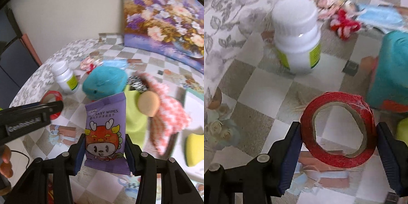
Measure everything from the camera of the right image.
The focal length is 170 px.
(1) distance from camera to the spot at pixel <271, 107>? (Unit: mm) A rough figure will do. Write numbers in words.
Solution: two hundred thirty-nine millimetres
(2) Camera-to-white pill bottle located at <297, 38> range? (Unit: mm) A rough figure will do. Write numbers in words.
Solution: one hundred seventy-seven millimetres
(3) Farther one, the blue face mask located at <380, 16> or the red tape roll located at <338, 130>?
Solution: the blue face mask
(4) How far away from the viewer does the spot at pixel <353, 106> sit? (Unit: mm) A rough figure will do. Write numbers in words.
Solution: one hundred nineteen millimetres
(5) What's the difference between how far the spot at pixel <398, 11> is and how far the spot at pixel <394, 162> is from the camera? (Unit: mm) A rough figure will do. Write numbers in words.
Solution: two hundred eight millimetres
